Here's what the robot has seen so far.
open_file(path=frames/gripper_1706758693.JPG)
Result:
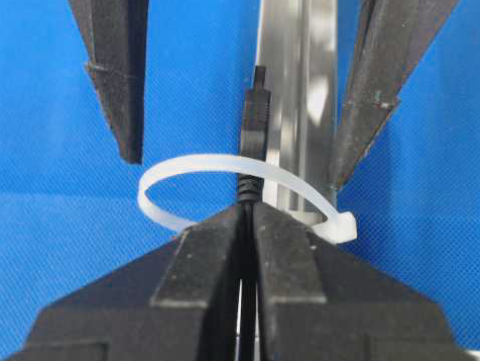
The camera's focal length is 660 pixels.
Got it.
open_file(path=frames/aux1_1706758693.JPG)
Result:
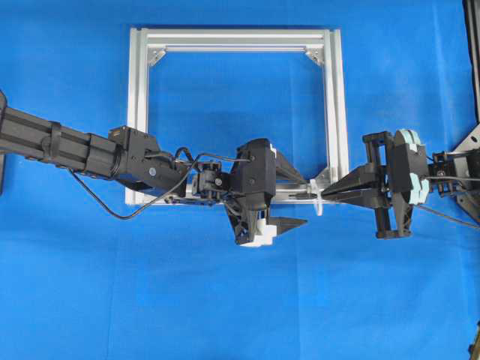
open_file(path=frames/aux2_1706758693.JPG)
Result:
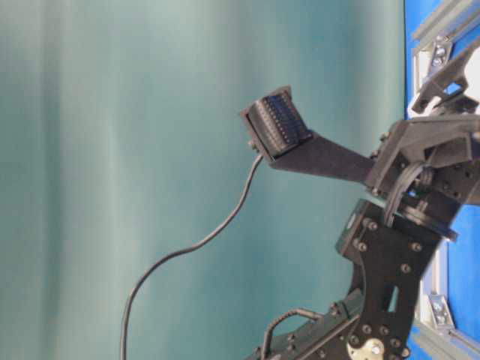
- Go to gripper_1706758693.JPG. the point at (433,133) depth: 254mm.
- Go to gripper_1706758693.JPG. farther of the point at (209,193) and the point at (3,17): The point at (3,17).
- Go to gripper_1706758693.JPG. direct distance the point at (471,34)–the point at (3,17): 202mm.
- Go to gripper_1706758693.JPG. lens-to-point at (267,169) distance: 174mm.
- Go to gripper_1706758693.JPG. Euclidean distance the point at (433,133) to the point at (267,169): 106mm.
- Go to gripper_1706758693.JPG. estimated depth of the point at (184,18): 287mm.
